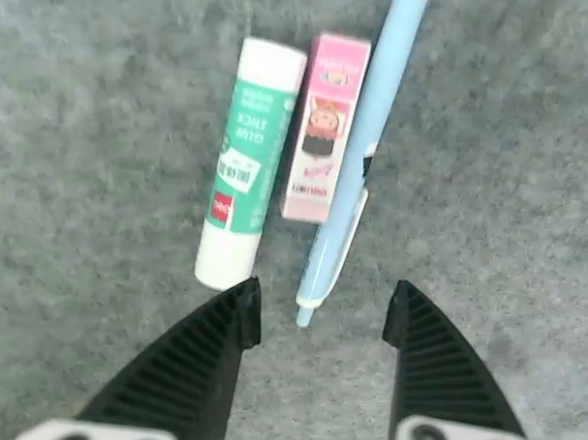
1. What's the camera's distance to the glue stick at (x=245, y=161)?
About 143 millimetres
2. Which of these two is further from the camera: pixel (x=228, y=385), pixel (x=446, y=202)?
Pixel (x=446, y=202)
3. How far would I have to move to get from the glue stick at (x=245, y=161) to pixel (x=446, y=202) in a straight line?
About 81 millimetres
